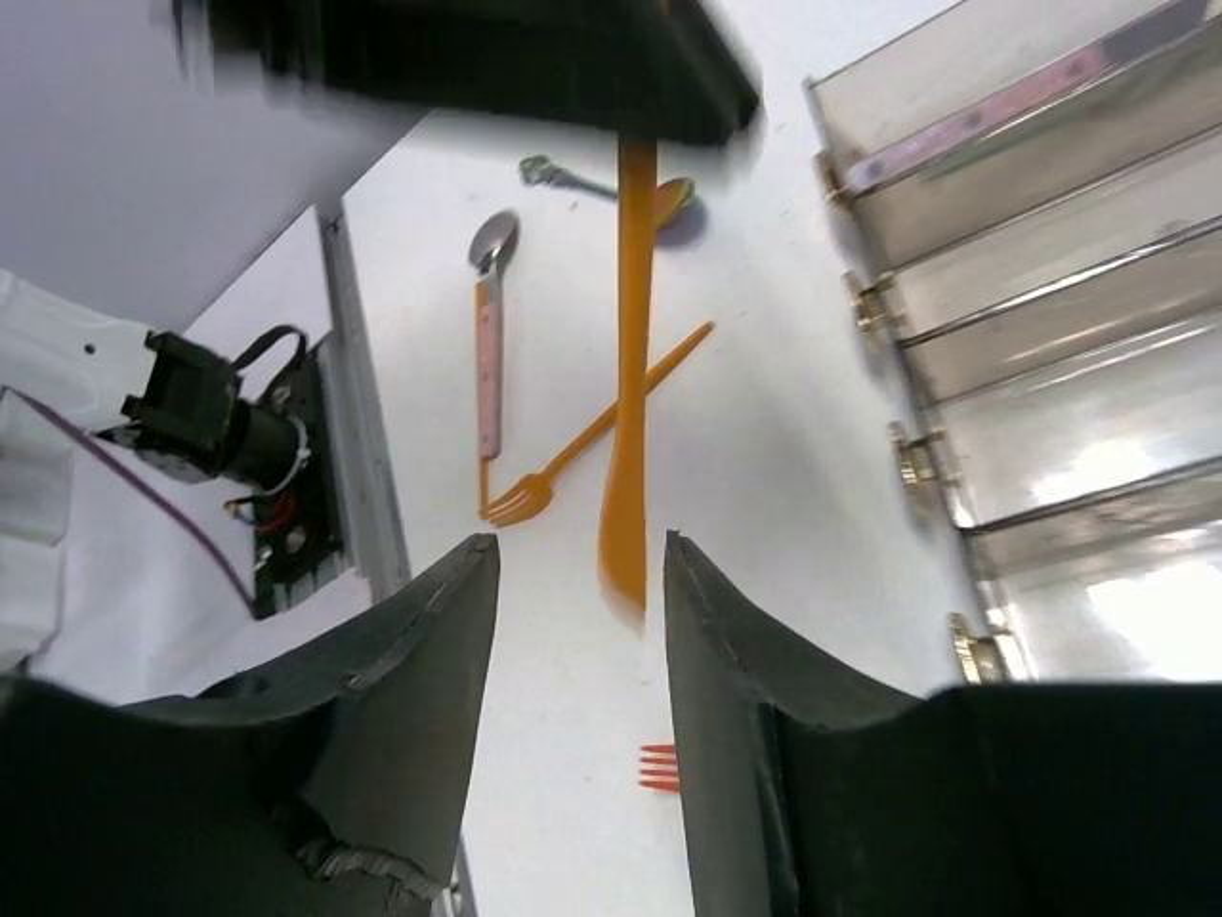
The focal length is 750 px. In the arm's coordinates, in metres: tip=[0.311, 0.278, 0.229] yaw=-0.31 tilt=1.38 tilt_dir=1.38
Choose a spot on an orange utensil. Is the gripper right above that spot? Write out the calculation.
Orange utensil: at (527, 497)
Spot straight below the gripper: (865, 701)
Error right in the image ≈ -0.178 m
Error up in the image ≈ 0.131 m
Image right, in the arm's axes = (cos(yaw), sin(yaw)) = (cos(-0.31), sin(-0.31)) = (0.952, -0.305)
Image up, in the arm's axes = (-sin(yaw), cos(yaw)) = (0.305, 0.952)
Move = error right * image right + error up * image up = -0.178 * (0.952, -0.305) + 0.131 * (0.305, 0.952) = (-0.130, 0.179) m
Target = tip + move = (0.311, 0.278) + (-0.130, 0.179) = (0.181, 0.457) m
Distance to move = sqrt((-0.130)^2 + 0.179^2) = 0.221 m
Lined up (within 0.02 m)? 0.221 >= 0.02, so no
